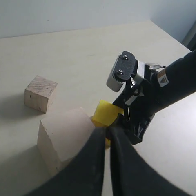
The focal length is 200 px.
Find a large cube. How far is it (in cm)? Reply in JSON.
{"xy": [61, 134], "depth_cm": 32.0}
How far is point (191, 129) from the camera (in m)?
0.541
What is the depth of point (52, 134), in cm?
31.5
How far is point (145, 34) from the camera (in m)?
0.879
